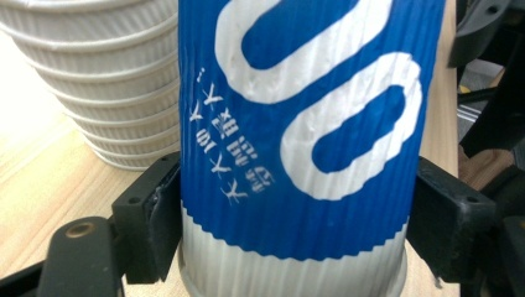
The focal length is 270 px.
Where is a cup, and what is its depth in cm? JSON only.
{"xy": [307, 72], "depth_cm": 4.8}
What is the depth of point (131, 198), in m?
0.067
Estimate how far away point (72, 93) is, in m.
0.115
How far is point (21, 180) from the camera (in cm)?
15.8
